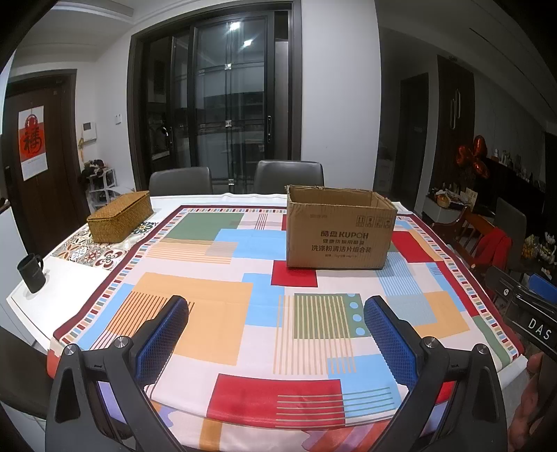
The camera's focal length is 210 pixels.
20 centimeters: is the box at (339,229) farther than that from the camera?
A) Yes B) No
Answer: A)
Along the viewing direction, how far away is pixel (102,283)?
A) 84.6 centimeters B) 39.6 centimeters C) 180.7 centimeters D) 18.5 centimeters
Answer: B)
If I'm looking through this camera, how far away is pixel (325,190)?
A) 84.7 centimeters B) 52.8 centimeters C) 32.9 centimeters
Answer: B)
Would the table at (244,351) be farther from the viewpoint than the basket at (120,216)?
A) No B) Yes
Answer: A)
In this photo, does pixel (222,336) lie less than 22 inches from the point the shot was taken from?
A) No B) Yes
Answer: B)
